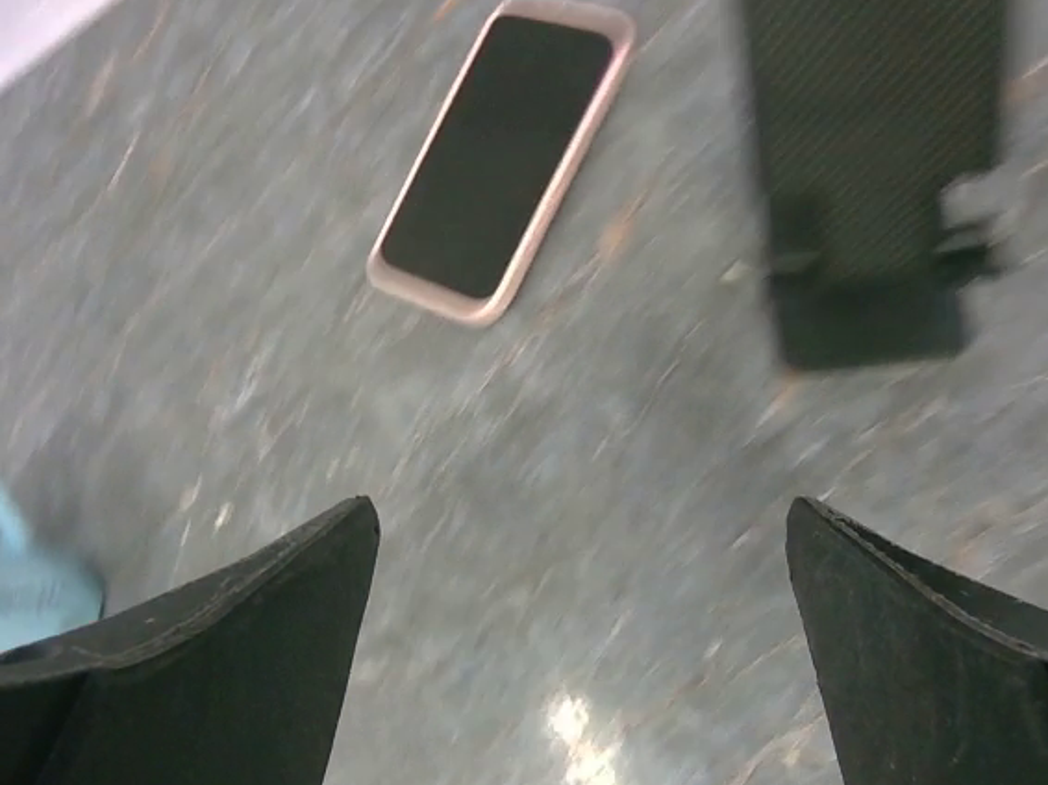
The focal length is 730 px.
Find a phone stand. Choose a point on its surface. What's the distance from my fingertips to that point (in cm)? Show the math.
Where the fingertips would meet: at (580, 515), depth: about 14.9 cm
Phone stand: at (874, 62), depth: about 18.8 cm
Forward = object depth - fingertip depth = 18.8 - 14.9 = 3.9 cm
Right of the fingertips: about 7.7 cm
Down from the fingertips: about -11.3 cm
Distance = sqrt(forward^2 + right^2 + down^2) = sqrt(3.9^2 + 7.7^2 + (-11.3)^2) = 14.2 cm
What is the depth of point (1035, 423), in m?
0.255
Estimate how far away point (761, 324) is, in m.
0.291
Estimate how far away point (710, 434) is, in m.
0.288
